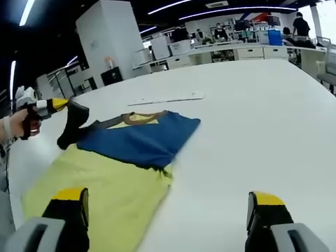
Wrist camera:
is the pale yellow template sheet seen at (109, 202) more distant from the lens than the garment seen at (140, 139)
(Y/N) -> N
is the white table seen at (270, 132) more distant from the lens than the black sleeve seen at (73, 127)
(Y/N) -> N
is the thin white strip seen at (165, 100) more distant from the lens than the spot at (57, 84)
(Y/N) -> N
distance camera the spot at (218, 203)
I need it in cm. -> Estimated at 14.6 centimetres.
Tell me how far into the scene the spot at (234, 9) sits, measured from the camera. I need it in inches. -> Estimated at 168.5 inches.
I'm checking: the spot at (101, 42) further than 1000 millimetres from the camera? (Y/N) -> Y
